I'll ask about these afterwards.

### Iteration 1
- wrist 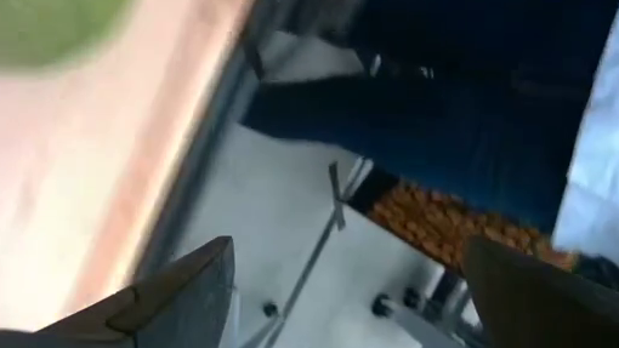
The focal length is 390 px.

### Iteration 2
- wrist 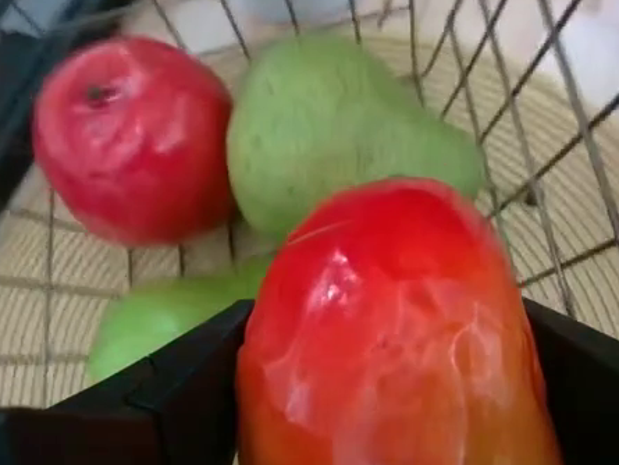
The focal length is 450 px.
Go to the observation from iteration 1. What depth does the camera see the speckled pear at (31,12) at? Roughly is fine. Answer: 13 centimetres
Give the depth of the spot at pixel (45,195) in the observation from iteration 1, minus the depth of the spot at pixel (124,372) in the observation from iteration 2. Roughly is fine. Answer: 8 centimetres
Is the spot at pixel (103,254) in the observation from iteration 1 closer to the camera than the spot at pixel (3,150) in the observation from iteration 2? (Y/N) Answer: Y
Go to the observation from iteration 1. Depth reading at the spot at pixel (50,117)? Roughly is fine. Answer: 15 centimetres
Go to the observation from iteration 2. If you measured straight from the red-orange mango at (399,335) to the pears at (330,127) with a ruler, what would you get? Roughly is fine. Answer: 9 centimetres
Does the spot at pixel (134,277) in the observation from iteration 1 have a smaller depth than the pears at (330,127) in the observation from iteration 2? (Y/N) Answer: N
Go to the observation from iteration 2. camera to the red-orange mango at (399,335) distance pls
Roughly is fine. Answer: 7 centimetres
